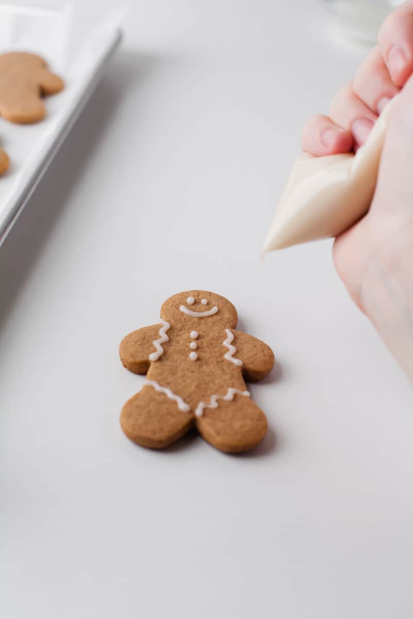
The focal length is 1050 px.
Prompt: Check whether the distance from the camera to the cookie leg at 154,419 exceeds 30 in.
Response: Nope.

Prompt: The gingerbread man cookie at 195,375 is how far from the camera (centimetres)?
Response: 48.6

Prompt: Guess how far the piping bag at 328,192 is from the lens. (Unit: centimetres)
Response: 48.2

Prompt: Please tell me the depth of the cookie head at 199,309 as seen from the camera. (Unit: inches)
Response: 20.6

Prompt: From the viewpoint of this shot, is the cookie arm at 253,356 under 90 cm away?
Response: Yep.

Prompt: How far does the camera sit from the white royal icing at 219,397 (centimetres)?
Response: 47.6

